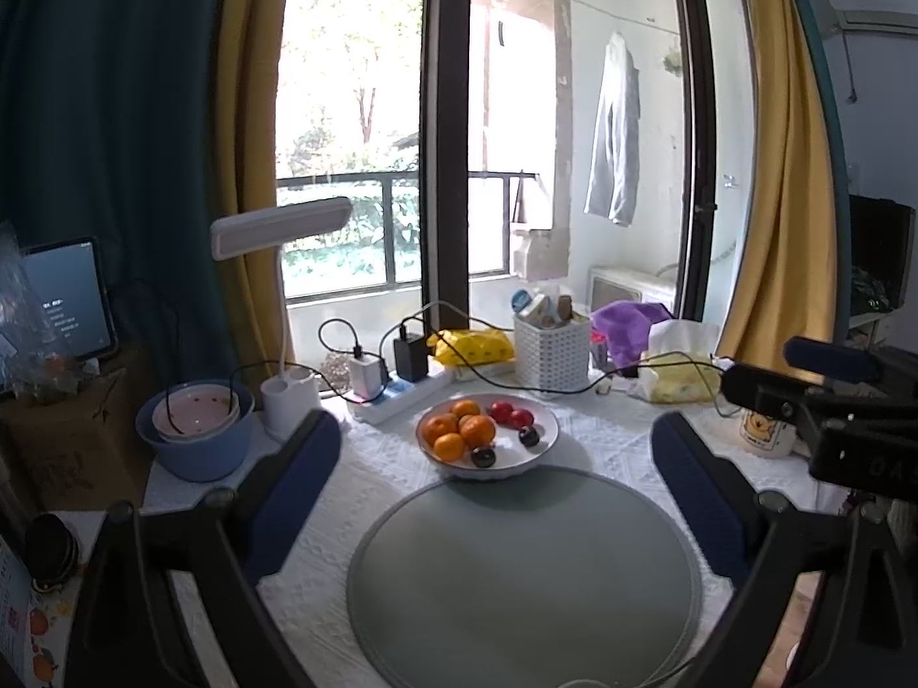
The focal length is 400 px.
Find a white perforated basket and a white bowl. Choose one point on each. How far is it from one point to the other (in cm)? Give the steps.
White perforated basket: at (551, 357), depth ≈ 58.2 cm
White bowl: at (202, 413), depth ≈ 40.6 cm
Offset in the image plane ≈ 46.6 cm
Depth offset = 58.2 - 40.6 = 17.6 cm
Total distance = sqrt(offset in the image plane^2 + depth offset^2) = sqrt(46.6^2 + 17.6^2) = 49.8 cm
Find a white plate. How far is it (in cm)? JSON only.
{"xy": [504, 442], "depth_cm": 48.7}
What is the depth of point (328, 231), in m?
0.389
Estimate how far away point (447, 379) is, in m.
0.650
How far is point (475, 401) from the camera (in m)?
0.560
